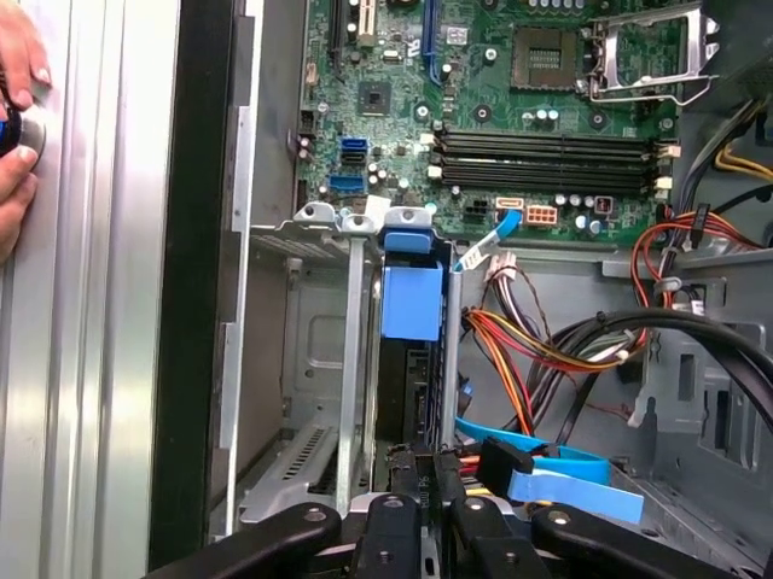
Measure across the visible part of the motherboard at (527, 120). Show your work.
Real size ≈ 24.2 cm
Edges: (300, 116), (674, 124)
Apparent size = √((674 − 300)² + (124 − 116)²) = 374 px
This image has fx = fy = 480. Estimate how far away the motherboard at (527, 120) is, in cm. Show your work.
Distance from the camera = focal length × real size / apparent size = 480 × 24.2 / 374 = 31.1 cm
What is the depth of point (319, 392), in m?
0.330
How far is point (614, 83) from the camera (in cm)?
30.0
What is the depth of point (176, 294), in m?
0.161
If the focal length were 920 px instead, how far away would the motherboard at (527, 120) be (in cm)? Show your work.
Distance from the camera = focal length × real size / apparent size = 920 × 24.2 / 374 = 59.5 cm
